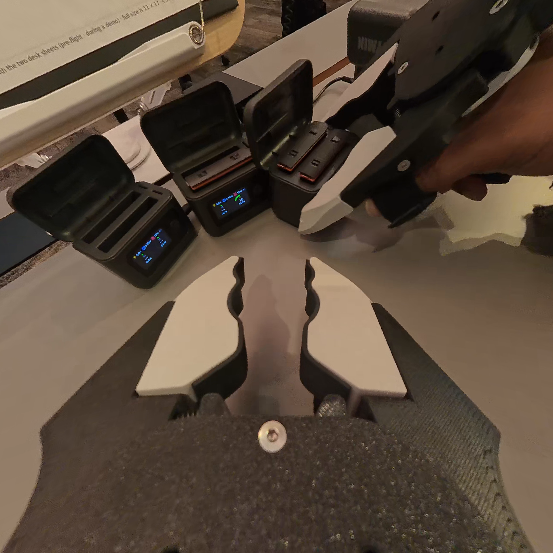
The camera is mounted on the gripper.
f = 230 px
Question: I'd like to know the distance between the spot at (482,236) and the spot at (457,285). (in centimetres)
Answer: roughly 5.3 cm

Question: How far does the camera sit from the spot at (486,372)? (in centimetres)
Answer: roughly 14.1 cm

Question: dist the spot at (486,372) to the spot at (460,185)? (in centimetres)
Answer: roughly 11.8 cm

Question: how far the spot at (507,188) from the spot at (258,311)
(in centimetres)
Answer: roughly 24.1 cm

